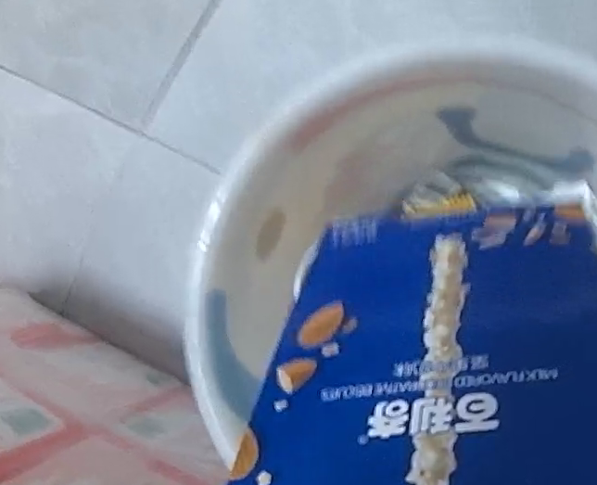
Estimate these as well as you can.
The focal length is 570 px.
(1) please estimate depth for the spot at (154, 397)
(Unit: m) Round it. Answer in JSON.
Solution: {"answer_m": 0.32}
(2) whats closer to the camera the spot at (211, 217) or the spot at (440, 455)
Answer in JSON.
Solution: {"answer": "spot at (440, 455)"}
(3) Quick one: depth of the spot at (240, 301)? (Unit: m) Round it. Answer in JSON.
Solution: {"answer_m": 0.19}
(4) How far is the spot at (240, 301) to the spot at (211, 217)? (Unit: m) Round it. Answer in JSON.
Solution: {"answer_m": 0.03}
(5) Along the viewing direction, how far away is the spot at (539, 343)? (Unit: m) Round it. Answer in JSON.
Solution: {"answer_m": 0.12}
